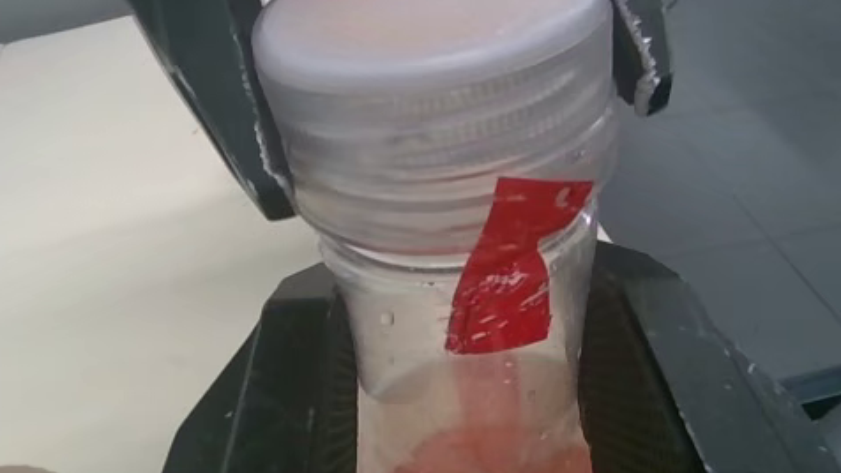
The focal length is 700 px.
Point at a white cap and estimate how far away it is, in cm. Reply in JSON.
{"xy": [435, 78], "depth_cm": 5.8}
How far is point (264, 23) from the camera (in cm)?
7.2
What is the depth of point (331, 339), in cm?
7.3
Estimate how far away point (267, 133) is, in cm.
7.4
